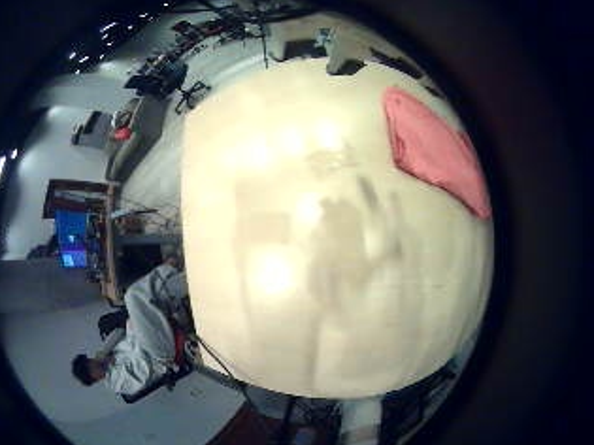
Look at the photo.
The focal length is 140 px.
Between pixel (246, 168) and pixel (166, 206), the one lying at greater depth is pixel (166, 206).
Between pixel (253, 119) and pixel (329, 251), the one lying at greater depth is pixel (253, 119).
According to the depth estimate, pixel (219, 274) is 22.6 cm from the camera.
